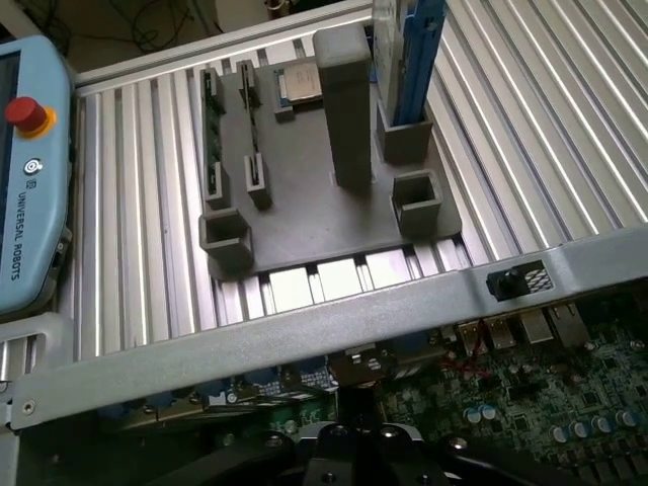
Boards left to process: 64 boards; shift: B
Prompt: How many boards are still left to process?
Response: 64 boards

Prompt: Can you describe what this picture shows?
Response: A grey fixture with slots holding computer parts sits on a ribbed metal surface, with a blue Universal Robots control pendant at the left and a green circuit board in the foreground.

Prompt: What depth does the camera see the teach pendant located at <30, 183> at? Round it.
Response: 0.34 m

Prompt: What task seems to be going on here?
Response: It looks like a robot is being set up to assemble or take apart computer hardware.

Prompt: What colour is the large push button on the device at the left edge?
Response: It is red.

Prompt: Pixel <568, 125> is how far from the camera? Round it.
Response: 0.35 m

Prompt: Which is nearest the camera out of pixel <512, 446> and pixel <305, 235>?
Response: pixel <512, 446>

